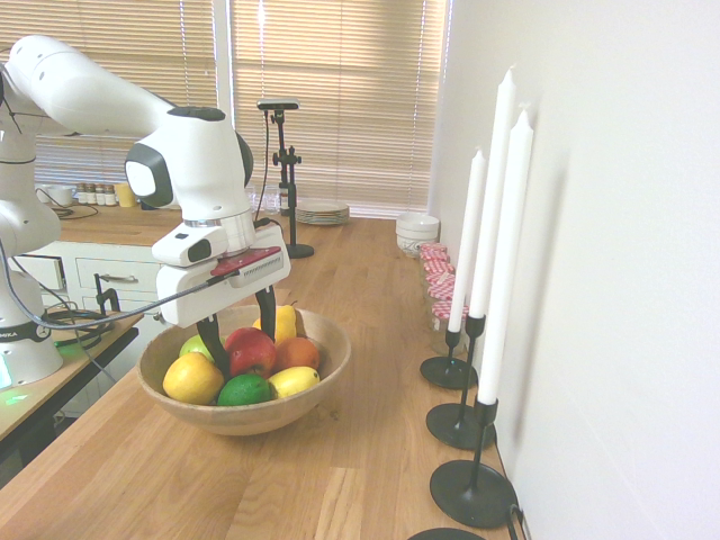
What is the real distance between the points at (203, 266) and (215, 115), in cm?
18.2
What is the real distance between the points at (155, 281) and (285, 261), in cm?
18.7
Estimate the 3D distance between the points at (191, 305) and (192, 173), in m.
0.162
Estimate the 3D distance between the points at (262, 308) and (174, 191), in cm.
20.9
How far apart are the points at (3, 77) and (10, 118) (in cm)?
6.6
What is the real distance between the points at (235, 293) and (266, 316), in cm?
7.8
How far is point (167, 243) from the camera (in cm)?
54.0
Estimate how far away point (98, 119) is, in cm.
67.1
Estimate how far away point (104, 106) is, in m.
0.663
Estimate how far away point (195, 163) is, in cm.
51.8
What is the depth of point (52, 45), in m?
0.662
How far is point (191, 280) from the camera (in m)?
0.551
